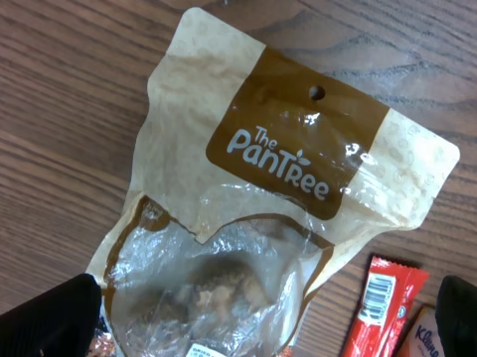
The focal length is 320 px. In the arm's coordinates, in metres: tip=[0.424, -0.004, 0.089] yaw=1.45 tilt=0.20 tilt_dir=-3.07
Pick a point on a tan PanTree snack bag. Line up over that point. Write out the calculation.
Tan PanTree snack bag: at (286, 169)
Spot straight below the gripper: (267, 212)
Error right in the image ≈ 0.008 m
Error up in the image ≈ 0.022 m
Image right, in the arm's axes = (cos(yaw), sin(yaw)) = (cos(1.45), sin(1.45)) = (0.121, 0.993)
Image up, in the arm's axes = (-sin(yaw), cos(yaw)) = (-0.993, 0.121)
Move = error right × image right + error up × image up = 0.008 × (0.121, 0.993) + 0.022 × (-0.993, 0.121) = (-0.021, 0.011) m
Goal = tip + move = (0.424, -0.004) + (-0.021, 0.011) = (0.403, 0.007) m
Length of the move = √((-0.021)² + 0.011²) = 0.024 m
Lined up already (within 0.02 m)? 0.024 ≥ 0.02, so no
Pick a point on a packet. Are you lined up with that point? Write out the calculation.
Packet: at (397, 281)
Spot straight below the gripper: (267, 212)
Error right in the image ≈ 0.076 m
Error up in the image ≈ -0.048 m
Image right, in the arm's axes = (cos(yaw), sin(yaw)) = (cos(1.45), sin(1.45)) = (0.121, 0.993)
Image up, in the arm's axes = (-sin(yaw), cos(yaw)) = (-0.993, 0.121)
Move = error right × image right + error up × image up = 0.076 × (0.121, 0.993) + (-0.048) × (-0.993, 0.121) = (0.057, 0.070) m
Goal = tip + move = (0.424, -0.004) + (0.057, 0.070) = (0.481, 0.066) m
Length of the move = √(0.057² + 0.070²) = 0.090 m
Lined up (within 0.02 m)? 0.090 ≥ 0.02, so no
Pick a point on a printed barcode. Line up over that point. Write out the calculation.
Printed barcode: at (379, 292)
Spot straight below the gripper: (267, 212)
Error right in the image ≈ 0.066 m
Error up in the image ≈ -0.055 m
Image right, in the arm's axes = (cos(yaw), sin(yaw)) = (cos(1.45), sin(1.45)) = (0.121, 0.993)
Image up, in the arm's axes = (-sin(yaw), cos(yaw)) = (-0.993, 0.121)
Move = error right × image right + error up × image up = 0.066 × (0.121, 0.993) + (-0.055) × (-0.993, 0.121) = (0.063, 0.059) m
Goal = tip + move = (0.424, -0.004) + (0.063, 0.059) = (0.487, 0.055) m
Length of the move = √(0.063² + 0.059²) = 0.086 m
Lined up already (within 0.02 m)? 0.086 ≥ 0.02, so no
